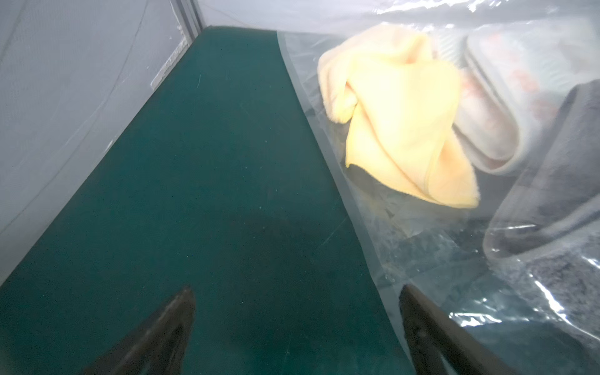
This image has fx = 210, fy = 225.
Prompt: How far does the hand have to reach forward to get level with the towel seen at (386, 86)?
Response: 159 mm

Prompt: how much left or right till im lined up with the towel seen at (386, 86)
Response: right by 85 mm

Prompt: State the up/down offset of the towel seen at (386, 86) from the gripper's pointing line in the end effector's frame.
Response: up by 75 mm

